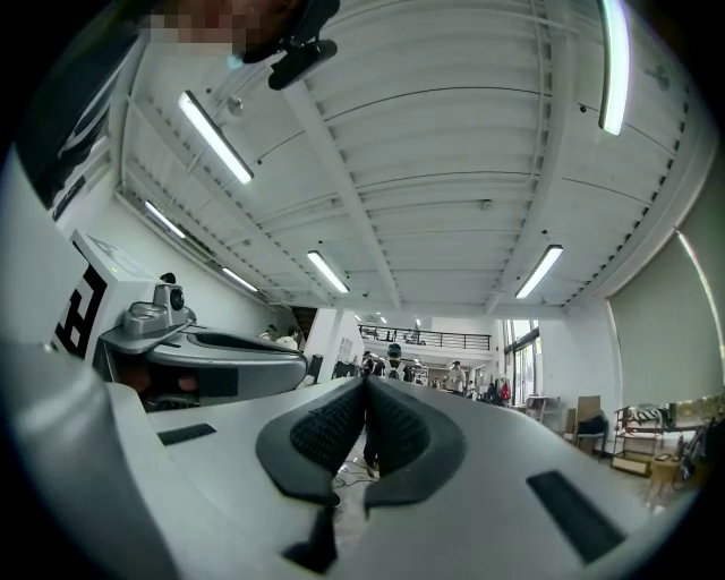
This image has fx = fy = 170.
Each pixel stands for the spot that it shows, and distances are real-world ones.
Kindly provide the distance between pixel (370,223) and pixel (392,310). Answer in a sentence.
The distance of pixel (370,223) from pixel (392,310) is about 2.46 m.

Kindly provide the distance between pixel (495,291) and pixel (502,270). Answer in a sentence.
The distance of pixel (495,291) from pixel (502,270) is about 0.54 m.

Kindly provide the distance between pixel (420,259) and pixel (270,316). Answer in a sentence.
The distance of pixel (420,259) from pixel (270,316) is about 5.35 m.

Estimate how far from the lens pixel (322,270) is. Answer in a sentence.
The depth of pixel (322,270) is 2.87 m.

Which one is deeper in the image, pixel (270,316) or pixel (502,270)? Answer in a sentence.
When pixel (502,270) and pixel (270,316) are compared by camera distance, the farther is pixel (270,316).

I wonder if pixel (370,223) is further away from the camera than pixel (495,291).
no

